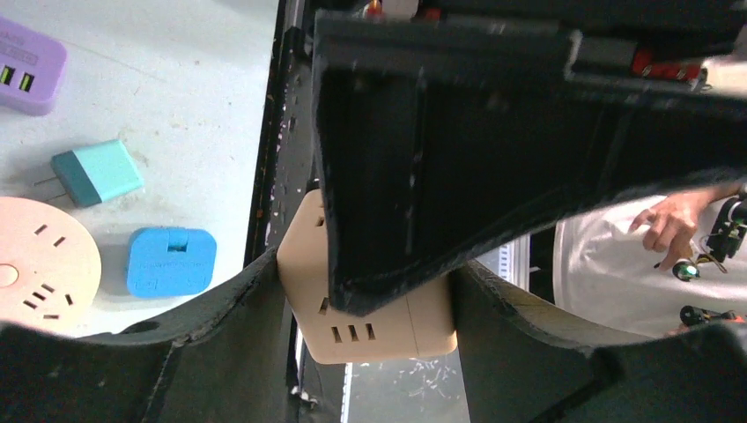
Q: The arm must reach the beige cube socket at pixel (405, 330), starting from the blue cube socket at pixel (172, 251); which direction across the image is that, left or right?
Options: right | left
A: right
Q: If the gripper and the blue cube socket at pixel (172, 251) were listed in the camera's left-to-right order, would the blue cube socket at pixel (172, 251) come last?
Options: yes | no
A: no
Q: A robot must reject the incorrect claim about distance to the camera. Which does it reject: the blue cube socket at pixel (172, 251) is nearer or the beige cube socket at pixel (405, 330) is nearer?
Options: the beige cube socket is nearer | the blue cube socket is nearer
A: the blue cube socket is nearer
